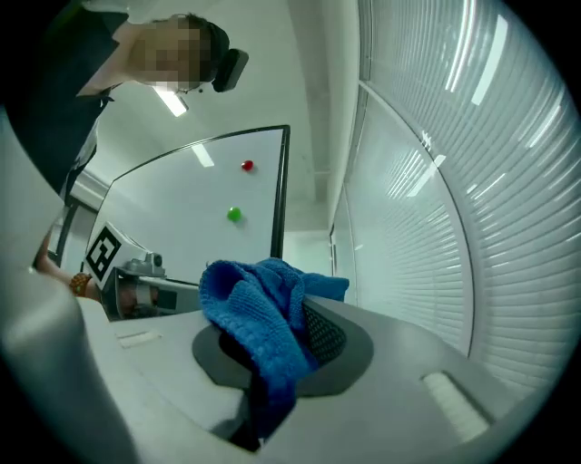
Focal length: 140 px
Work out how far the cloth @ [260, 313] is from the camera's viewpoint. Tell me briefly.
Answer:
Around 6.7 cm.
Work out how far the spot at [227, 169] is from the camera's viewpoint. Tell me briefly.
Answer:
Around 30.5 cm.
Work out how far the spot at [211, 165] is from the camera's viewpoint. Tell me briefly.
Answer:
Around 31.7 cm.
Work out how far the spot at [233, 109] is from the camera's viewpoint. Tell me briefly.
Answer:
Around 135.7 cm.
